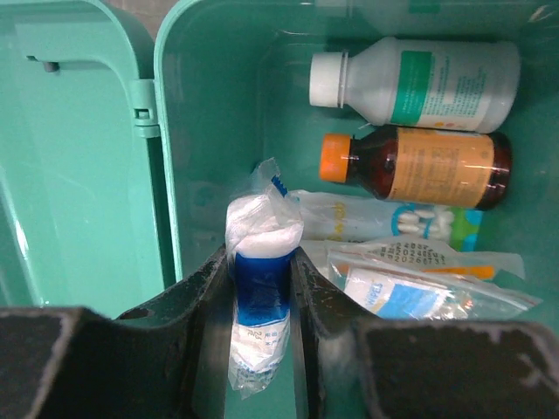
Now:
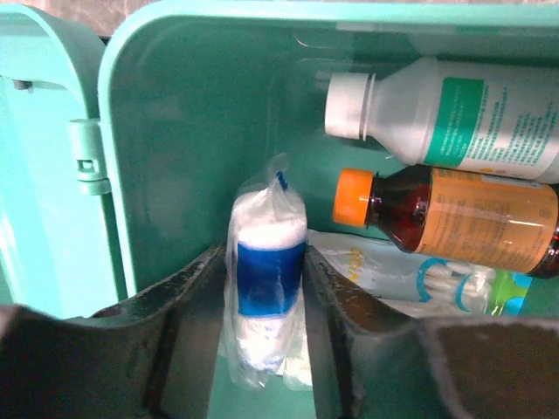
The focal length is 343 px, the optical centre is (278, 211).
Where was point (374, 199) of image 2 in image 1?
[352, 157]
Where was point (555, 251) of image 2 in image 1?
[493, 186]
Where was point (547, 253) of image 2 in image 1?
[487, 187]
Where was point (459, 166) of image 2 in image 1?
[418, 122]
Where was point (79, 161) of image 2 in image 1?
[137, 111]
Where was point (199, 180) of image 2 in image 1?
[214, 138]
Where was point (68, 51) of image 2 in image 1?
[124, 29]
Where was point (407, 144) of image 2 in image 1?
[376, 108]
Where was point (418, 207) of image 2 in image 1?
[388, 159]
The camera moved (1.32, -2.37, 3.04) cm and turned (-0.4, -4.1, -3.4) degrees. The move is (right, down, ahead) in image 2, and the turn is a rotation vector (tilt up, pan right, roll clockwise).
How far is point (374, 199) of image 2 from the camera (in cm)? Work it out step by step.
Match in image 1: (352, 157)
Lens distortion: small
Corrected for the turn = (352, 157) rotated by (0.4, 4.1, 3.4) degrees = (381, 159)
Parallax in y = 159 - 199 = -40 px
Pixels from centre = 159 - 211 = -52 px
Depth = (focal length * move down - pixels from centre * move ahead) / parallax = (343 * (-2.37) - (-52) * 3.04) / (-40) = (-812.91 - (-158.08)) / (-40) = -654.83 / (-40) = 16.4 cm
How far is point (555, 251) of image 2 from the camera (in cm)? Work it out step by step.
Match in image 1: (493, 186)
Lens distortion: small
Corrected for the turn = (493, 186) rotated by (0.4, 4.1, 3.4) degrees = (530, 196)
Parallax in y = 196 - 251 = -55 px
Pixels from centre = 196 - 211 = -15 px
Depth = (focal length * move down - pixels from centre * move ahead) / parallax = (343 * (-2.37) - (-15) * 3.04) / (-55) = (-812.91 - (-45.6)) / (-55) = -767.31 / (-55) = 14.0 cm
